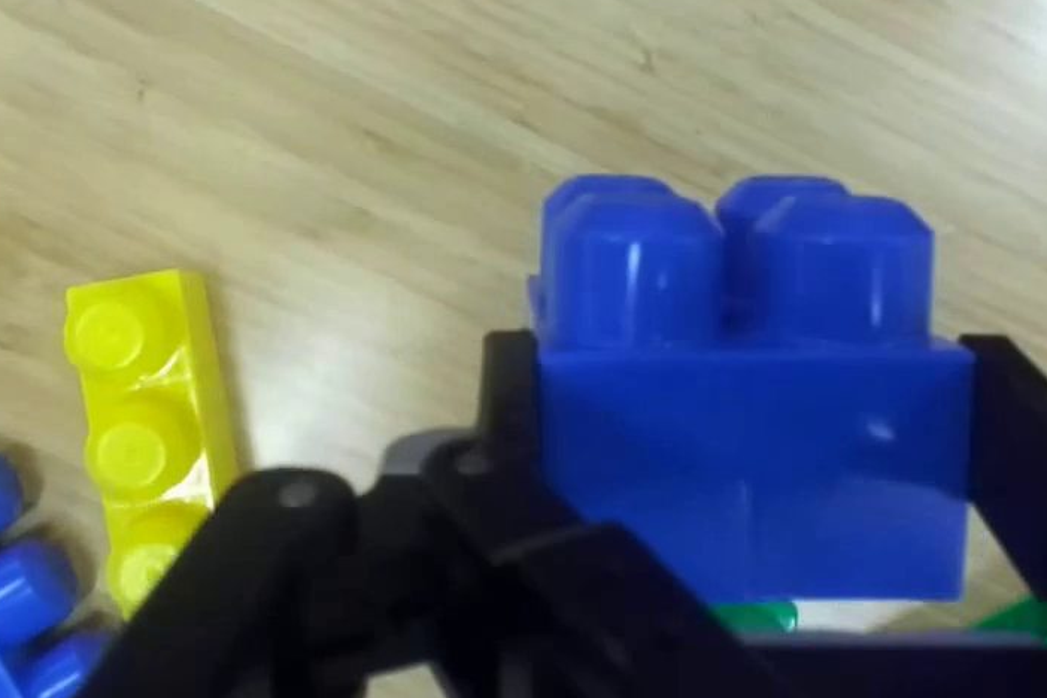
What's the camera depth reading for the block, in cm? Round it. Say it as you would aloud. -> Fifteen centimetres
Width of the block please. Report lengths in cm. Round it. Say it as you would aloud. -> Six centimetres
